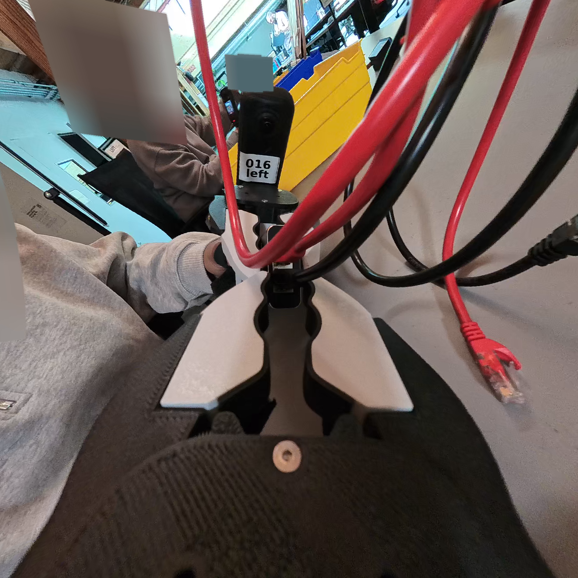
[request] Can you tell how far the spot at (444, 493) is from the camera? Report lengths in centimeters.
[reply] Looks like 4.6cm.
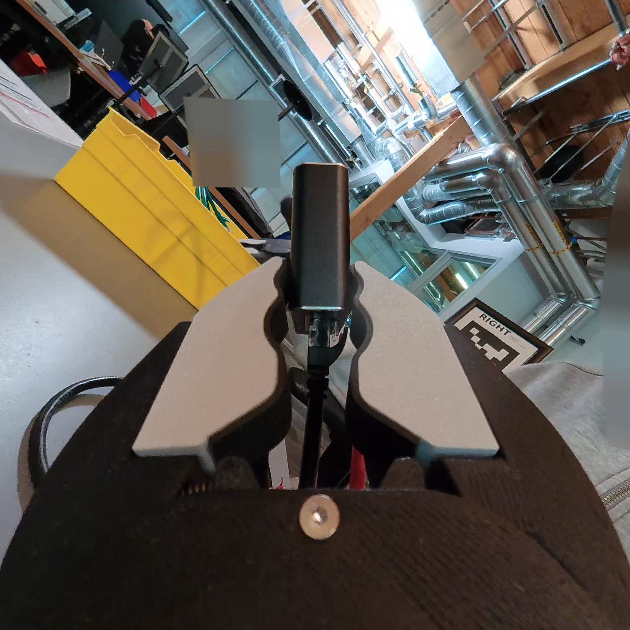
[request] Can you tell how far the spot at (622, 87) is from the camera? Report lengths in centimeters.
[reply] Looks like 223.1cm.
